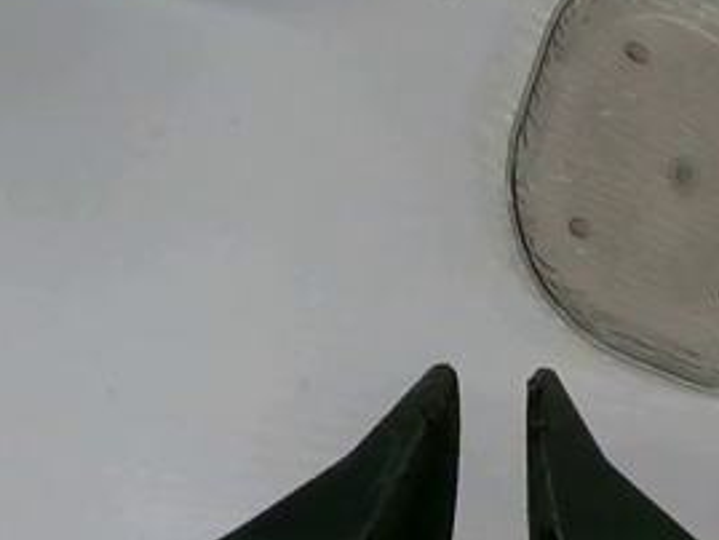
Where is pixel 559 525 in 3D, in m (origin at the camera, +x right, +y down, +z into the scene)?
(0.017, 0.022, 0.088)

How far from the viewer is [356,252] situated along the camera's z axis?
1.046 feet

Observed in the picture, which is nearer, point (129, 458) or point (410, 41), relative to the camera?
point (129, 458)

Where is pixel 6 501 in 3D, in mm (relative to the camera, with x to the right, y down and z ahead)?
(-90, 60, 290)

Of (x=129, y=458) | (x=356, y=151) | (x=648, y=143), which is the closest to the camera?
(x=129, y=458)

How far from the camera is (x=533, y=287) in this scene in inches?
13.11

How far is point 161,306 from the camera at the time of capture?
30.3cm

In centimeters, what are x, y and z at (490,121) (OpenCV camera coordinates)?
(4.2, -4.7, 33.3)

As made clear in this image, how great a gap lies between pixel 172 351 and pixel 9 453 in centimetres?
4.8

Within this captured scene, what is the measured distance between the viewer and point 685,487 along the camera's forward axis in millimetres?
343

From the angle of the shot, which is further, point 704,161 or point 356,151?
point 704,161

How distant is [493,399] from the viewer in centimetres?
32.7

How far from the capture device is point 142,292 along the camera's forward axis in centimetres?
30.2

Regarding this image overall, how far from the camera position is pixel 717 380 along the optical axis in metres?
0.349

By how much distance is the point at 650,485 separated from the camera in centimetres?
34.0

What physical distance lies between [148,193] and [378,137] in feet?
0.226

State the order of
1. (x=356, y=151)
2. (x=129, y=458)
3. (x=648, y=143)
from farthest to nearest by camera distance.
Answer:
(x=648, y=143) → (x=356, y=151) → (x=129, y=458)

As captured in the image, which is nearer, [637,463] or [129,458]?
[129,458]

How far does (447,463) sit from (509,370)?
19.8cm

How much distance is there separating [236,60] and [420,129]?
0.192 ft

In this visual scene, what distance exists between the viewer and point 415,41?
32.8 centimetres

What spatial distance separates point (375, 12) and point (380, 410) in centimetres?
12.1

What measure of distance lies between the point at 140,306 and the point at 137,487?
4.9cm
